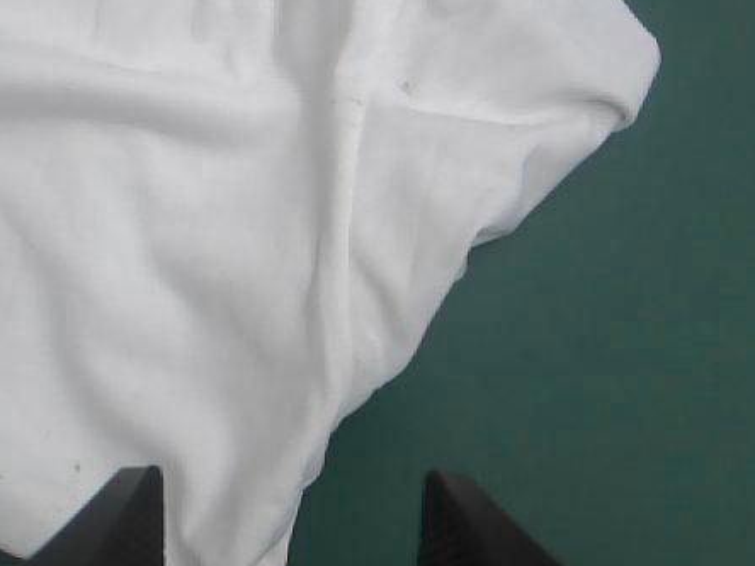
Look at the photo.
Q1. How far away from the fingertips is the T-shirt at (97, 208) (cm)? Format: JSON
A1. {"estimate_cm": 20.0}

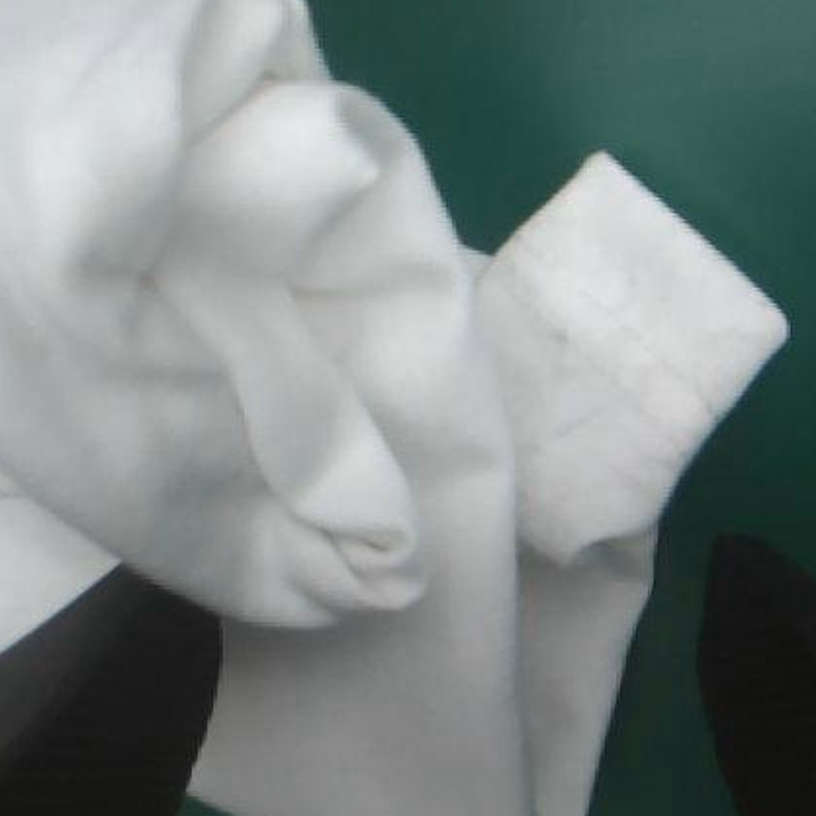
Q2. How far away from the fingertips is the cloth at (227, 357) (cm)? Format: JSON
A2. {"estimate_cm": 4.7}

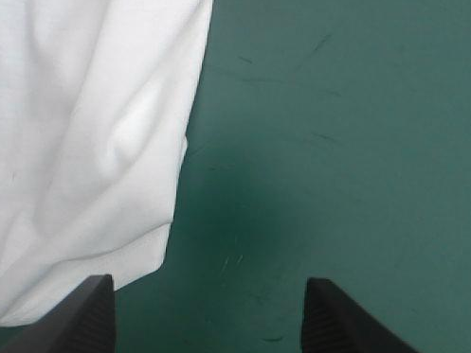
Q3. How far away from the fingertips is the T-shirt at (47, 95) (cm)? Format: JSON
A3. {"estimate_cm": 15.0}

